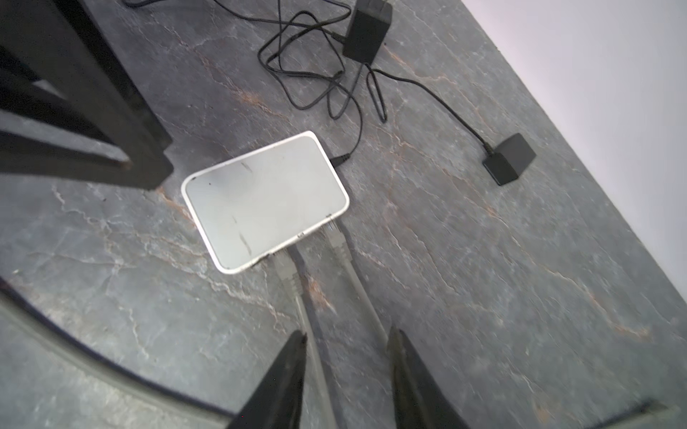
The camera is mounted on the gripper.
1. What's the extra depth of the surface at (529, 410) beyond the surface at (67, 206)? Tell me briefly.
2.6 in.
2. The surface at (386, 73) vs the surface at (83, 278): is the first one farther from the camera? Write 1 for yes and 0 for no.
1
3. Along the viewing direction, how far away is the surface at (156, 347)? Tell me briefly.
About 5.9 in.
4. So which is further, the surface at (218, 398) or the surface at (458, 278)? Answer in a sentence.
The surface at (458, 278) is further away.
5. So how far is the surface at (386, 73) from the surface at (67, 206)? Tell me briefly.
About 11.4 in apart.
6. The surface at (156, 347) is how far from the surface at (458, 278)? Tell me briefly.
Estimated: 9.5 in.
